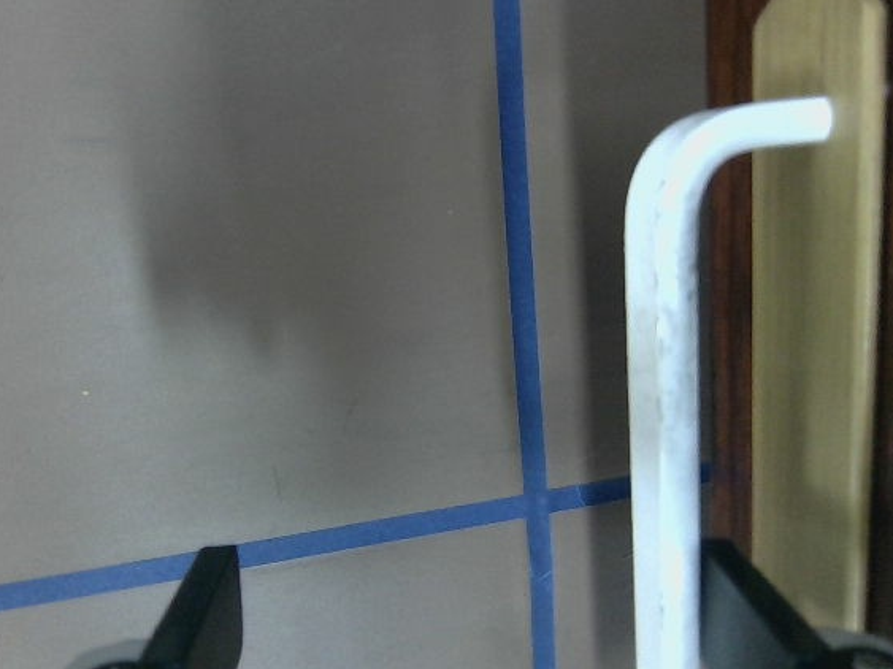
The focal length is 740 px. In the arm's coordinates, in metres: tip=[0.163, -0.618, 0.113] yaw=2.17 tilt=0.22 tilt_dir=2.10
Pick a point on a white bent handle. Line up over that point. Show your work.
White bent handle: at (676, 165)
Where the gripper would land: (364, 406)
Gap right in the image ≈ 0.039 m
Gap up in the image ≈ 0.084 m
Image right, in the arm's axes = (cos(yaw), sin(yaw)) = (cos(2.17), sin(2.17)) = (-0.564, 0.826)
Image up, in the arm's axes = (-sin(yaw), cos(yaw)) = (-0.826, -0.564)
Move = gap right × image right + gap up × image up = 0.039 × (-0.564, 0.826) + 0.084 × (-0.826, -0.564) = (-0.091, -0.015) m
Target = tip + move = (0.163, -0.618) + (-0.091, -0.015) = (0.072, -0.633) m
Length of the move = √((-0.091)² + (-0.015)²) = 0.092 m
Lined up already (within 0.02 m)? 0.092 ≥ 0.02, so no
